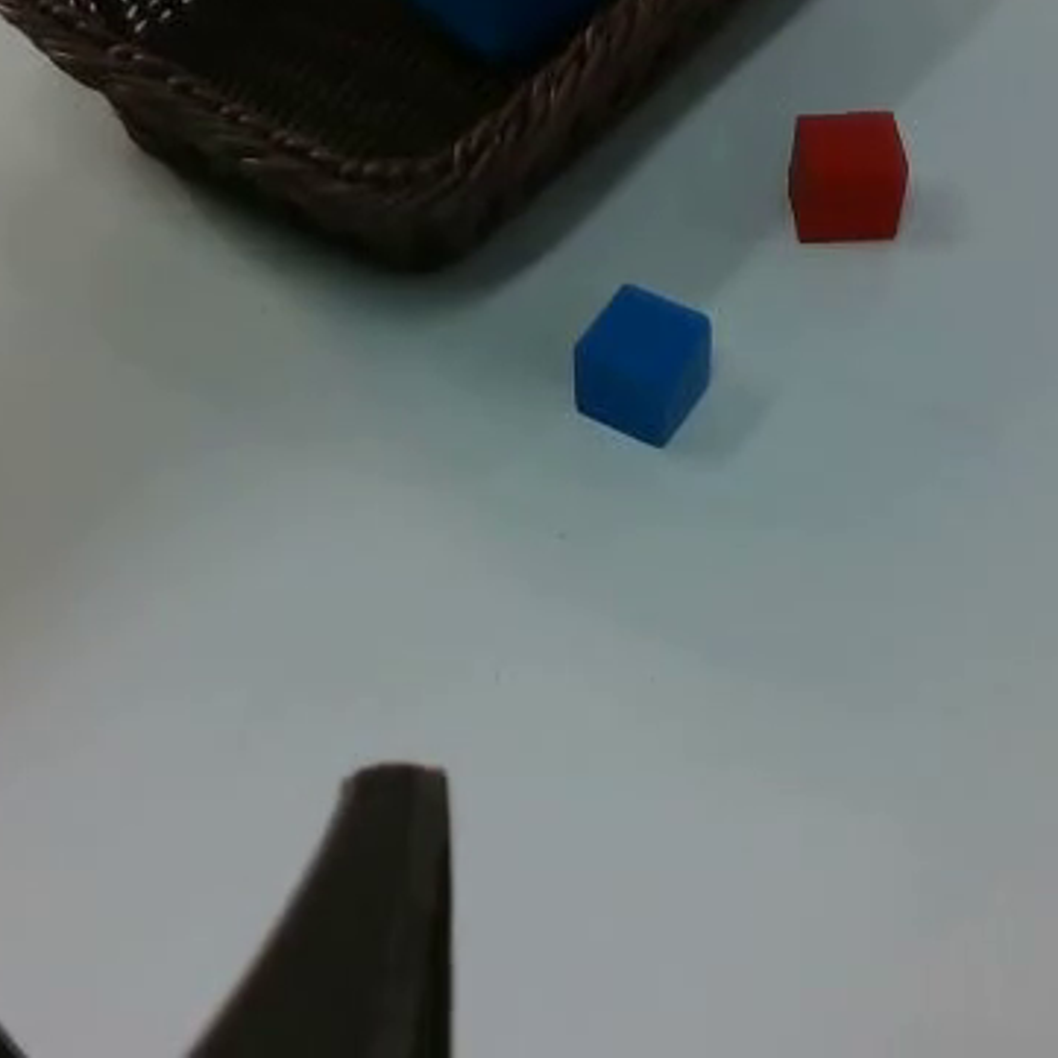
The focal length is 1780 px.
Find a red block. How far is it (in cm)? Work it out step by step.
Position in the image: (851, 156)
Edges: (848, 115), (848, 241)
Size in pixels = 241 - 115 = 126 px
Real size ≈ 3.8 cm
Depth = focal length × real size / size in pixels = 1780 × 3.8 / 126 = 53.7 cm
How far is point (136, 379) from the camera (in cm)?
52.7
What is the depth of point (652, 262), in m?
0.549
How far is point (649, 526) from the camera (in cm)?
48.2
